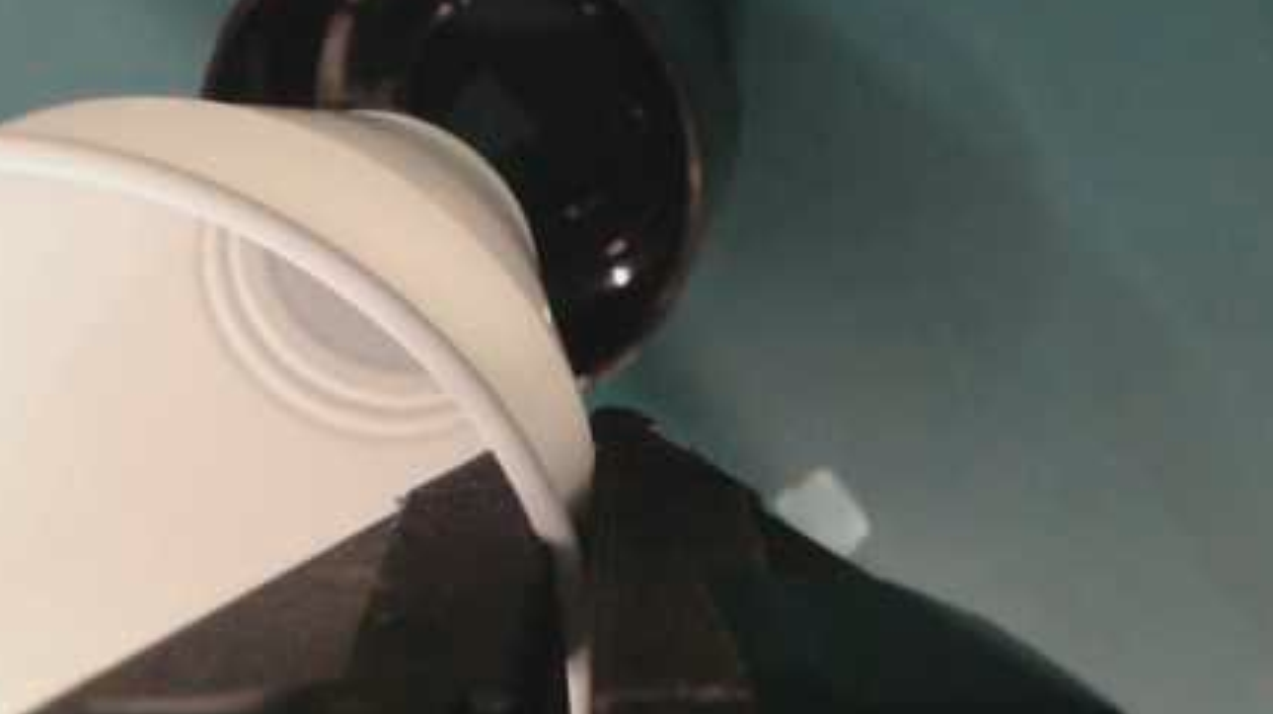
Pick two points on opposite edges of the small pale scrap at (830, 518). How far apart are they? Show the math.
Actual size ≈ 1.6 cm
Edges: (795, 483), (858, 546)
Apparent size = √((858 − 795)² + (546 − 483)²) = 89 px
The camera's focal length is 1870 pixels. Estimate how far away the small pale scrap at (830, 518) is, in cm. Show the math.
Distance from the camera = focal length × actual size / apparent size = 1870 × 1.6 / 89 = 33.6 cm
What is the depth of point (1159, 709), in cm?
33.8
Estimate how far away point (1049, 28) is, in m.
0.297
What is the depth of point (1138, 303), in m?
0.311
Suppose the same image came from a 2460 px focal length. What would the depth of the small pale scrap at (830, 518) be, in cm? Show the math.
Distance from the camera = focal length × actual size / apparent size = 2460 × 1.6 / 89 = 44.2 cm
